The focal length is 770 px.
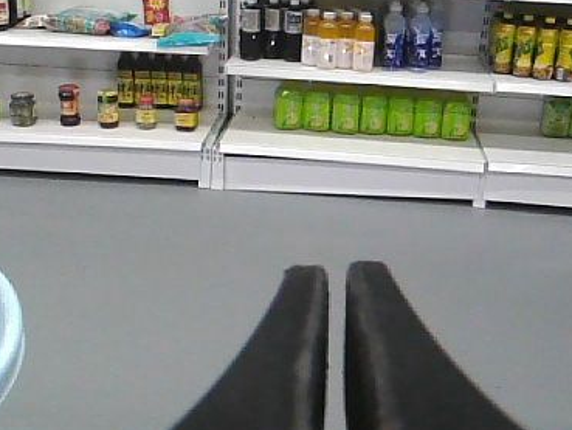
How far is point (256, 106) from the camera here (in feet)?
9.098

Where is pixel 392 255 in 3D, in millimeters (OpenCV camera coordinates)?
(305, 116, 2219)

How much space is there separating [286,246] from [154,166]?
0.601m

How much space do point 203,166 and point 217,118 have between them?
25.4 centimetres

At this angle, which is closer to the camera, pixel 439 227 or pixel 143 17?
pixel 439 227

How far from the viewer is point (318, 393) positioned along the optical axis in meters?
0.091

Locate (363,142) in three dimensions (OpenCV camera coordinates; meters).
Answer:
(0.260, -0.247, 2.591)

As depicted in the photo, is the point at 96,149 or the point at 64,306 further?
the point at 96,149

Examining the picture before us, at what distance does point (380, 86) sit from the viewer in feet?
8.563

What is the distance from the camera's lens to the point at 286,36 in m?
2.517

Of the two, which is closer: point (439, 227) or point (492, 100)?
point (439, 227)

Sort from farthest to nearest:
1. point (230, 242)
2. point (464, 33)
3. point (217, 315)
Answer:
point (464, 33) → point (230, 242) → point (217, 315)

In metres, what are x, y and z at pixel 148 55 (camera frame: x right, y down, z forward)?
(-0.488, -0.562, 2.687)

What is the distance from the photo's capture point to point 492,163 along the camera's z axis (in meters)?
2.462

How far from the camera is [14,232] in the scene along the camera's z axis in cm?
229.2

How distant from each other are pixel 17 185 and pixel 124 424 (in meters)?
1.276

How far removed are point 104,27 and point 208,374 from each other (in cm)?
133.8

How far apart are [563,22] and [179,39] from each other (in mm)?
1268

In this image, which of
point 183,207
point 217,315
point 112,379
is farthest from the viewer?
point 183,207

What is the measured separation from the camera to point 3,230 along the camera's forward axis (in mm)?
2301

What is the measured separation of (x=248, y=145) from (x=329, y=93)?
329 mm

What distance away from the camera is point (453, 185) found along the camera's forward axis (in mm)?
2493

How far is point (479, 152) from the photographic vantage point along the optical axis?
2540 millimetres
